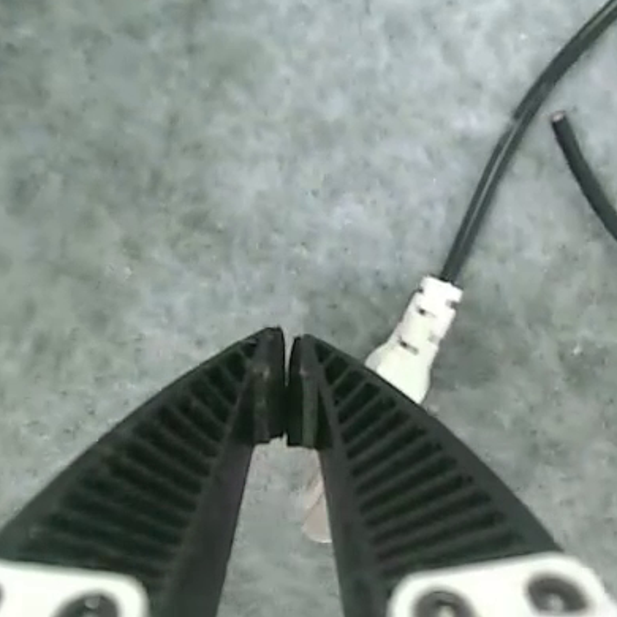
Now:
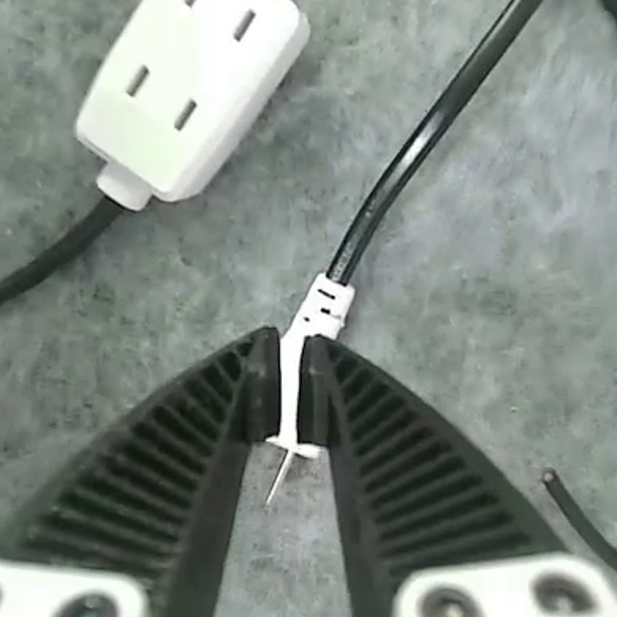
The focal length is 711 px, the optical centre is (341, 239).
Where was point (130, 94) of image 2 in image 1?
out of view
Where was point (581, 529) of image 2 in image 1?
[588, 194]
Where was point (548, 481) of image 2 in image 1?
[554, 133]
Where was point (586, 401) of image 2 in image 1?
[613, 32]
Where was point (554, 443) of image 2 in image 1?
[567, 86]
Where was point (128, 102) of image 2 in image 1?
out of view
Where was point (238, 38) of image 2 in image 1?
out of view
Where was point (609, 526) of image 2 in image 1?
out of view
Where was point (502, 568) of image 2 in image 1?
on the gripper
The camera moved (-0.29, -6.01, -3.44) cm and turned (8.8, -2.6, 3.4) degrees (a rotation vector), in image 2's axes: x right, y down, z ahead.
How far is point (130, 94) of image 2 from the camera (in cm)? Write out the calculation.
Match in image 1: out of view, so can't triangulate
Depth ≈ 15.0 cm
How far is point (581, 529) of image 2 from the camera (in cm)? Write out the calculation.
Match in image 1: (588, 194)
Lens distortion: small
Corrected for the turn = (588, 194) rotated by (-8.8, 2.6, -3.4) degrees = (625, 288)
Parallax in y = 288 - 529 = -241 px
Pixels from centre = 288 - 239 = 49 px
Depth = (focal length * move down - pixels from centre * move ahead) / parallax = (711 * (-6.01) - 49 * (-3.44)) / (-241) = (-4273.11 - (-168.56)) / (-241) = -4104.55 / (-241) = 17.0 cm
